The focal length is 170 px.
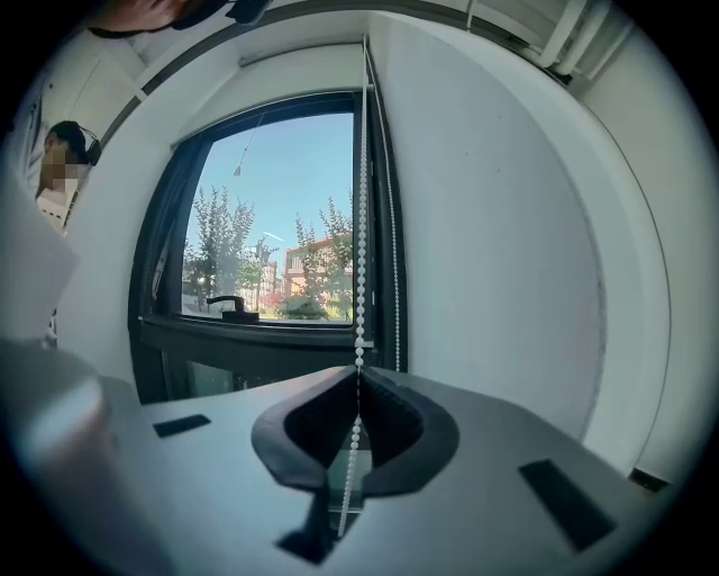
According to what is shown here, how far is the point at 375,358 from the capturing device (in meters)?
0.286

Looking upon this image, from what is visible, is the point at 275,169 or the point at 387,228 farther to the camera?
the point at 275,169

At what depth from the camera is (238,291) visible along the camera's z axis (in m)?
0.387

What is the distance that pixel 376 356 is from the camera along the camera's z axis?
0.938ft

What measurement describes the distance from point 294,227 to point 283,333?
0.245 meters

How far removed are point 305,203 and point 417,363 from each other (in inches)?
16.05

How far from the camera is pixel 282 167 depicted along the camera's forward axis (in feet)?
1.224

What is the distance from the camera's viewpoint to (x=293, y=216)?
14.91 inches

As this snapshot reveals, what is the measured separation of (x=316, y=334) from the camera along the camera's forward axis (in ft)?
0.941

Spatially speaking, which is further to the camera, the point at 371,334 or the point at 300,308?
the point at 300,308

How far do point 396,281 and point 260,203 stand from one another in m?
0.392

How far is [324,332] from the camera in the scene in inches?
11.60

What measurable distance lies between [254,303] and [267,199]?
26.6cm

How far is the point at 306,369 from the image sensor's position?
0.930ft

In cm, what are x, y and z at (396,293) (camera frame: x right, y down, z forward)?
(5.3, 1.1, 25.1)

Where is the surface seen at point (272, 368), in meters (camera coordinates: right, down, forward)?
(-0.168, 0.158, 0.284)
